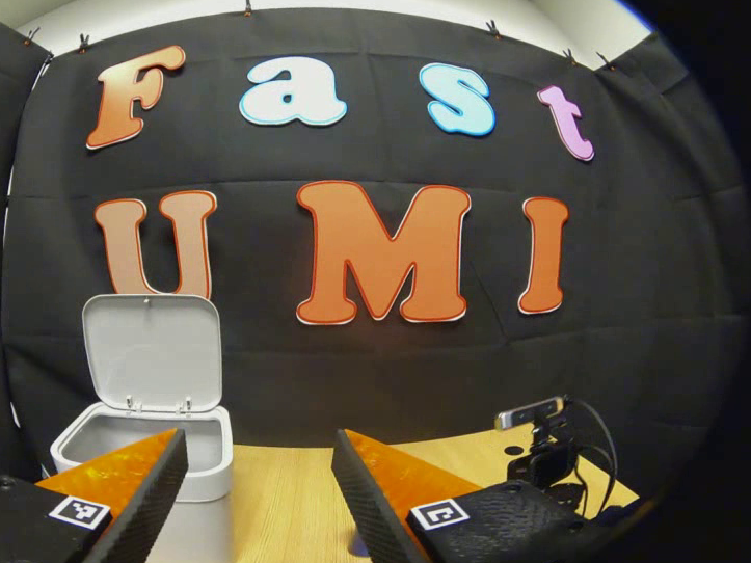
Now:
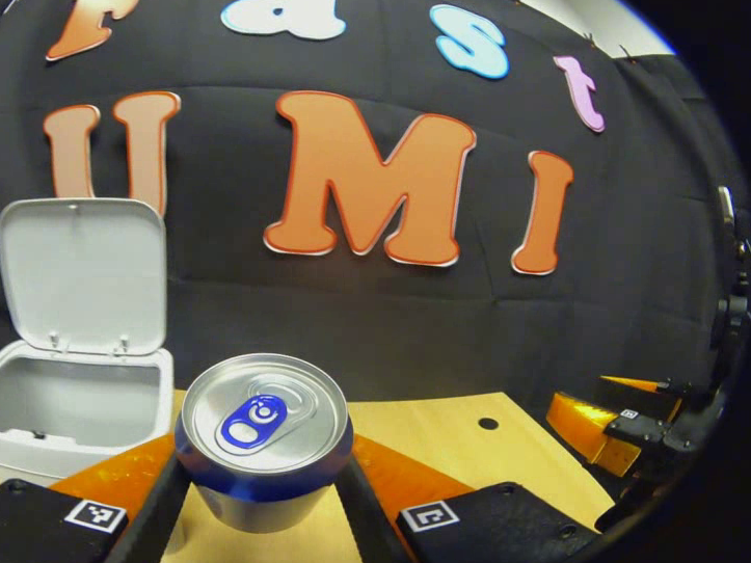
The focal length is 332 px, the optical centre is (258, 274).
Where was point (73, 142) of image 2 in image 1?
[124, 233]
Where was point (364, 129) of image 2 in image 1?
[372, 210]
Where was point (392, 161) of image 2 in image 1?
[398, 236]
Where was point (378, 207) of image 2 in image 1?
[391, 277]
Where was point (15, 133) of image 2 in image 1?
[67, 220]
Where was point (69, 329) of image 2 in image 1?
[142, 394]
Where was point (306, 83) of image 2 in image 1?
[320, 171]
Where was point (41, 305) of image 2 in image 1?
[120, 376]
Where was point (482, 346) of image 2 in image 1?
[502, 383]
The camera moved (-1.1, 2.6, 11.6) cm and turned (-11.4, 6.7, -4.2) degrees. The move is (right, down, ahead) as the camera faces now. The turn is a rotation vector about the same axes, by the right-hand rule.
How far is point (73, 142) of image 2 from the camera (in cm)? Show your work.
Match in image 1: (124, 233)
Lens distortion: too large to triangulate
Depth by eye ≈ 56.5 cm
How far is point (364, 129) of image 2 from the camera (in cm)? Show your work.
Match in image 1: (372, 210)
Lens distortion: too large to triangulate
Depth by eye ≈ 51.4 cm
